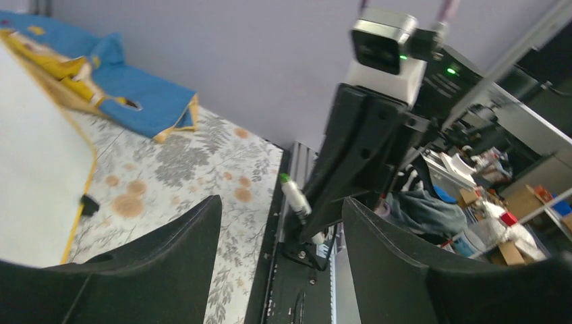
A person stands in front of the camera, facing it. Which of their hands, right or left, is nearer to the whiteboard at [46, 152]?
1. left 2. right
2
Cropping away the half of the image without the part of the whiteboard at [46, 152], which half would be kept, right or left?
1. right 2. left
2
